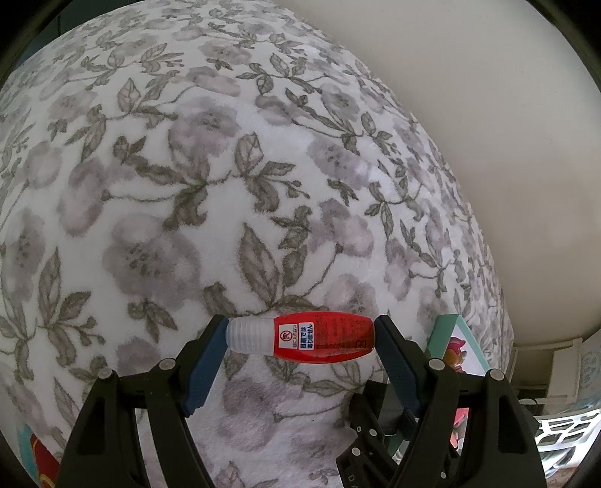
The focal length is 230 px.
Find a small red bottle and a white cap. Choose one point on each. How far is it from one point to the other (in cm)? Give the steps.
Small red bottle: at (305, 336), depth ≈ 10.2 cm
White cap: at (247, 334), depth ≈ 9.9 cm
Gap across the image ≈ 2.7 cm
Depth gap = 10.2 - 9.9 = 0.3 cm
Straight-line distance = √(gap across the image² + depth gap²) = √(2.7² + 0.3²) = 2.7 cm
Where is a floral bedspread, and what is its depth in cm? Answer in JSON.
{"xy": [199, 160], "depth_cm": 15.6}
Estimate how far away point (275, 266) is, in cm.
16.8
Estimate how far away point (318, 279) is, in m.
0.182
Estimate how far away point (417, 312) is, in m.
0.230
